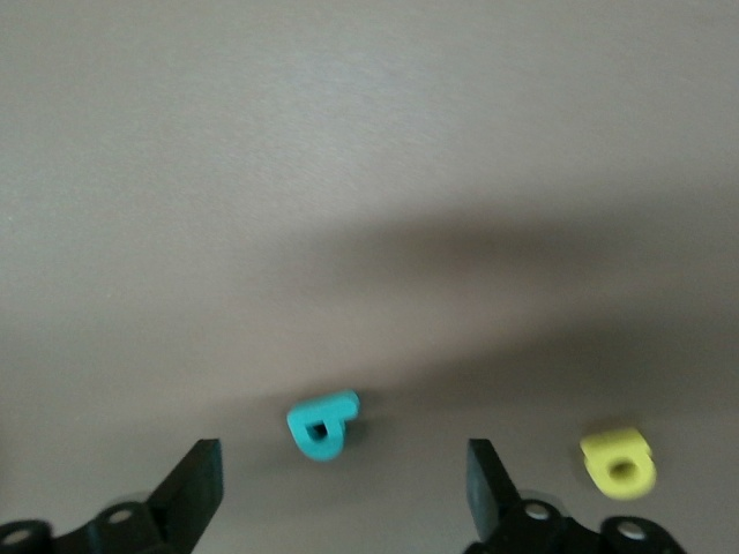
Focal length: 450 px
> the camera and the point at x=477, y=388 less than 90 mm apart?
no
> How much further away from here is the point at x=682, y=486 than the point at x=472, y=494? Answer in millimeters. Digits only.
45
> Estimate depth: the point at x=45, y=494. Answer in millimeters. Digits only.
223
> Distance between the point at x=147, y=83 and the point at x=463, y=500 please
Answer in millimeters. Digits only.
218
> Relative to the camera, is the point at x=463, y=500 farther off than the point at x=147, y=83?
yes
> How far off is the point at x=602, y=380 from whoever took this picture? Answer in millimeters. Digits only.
180
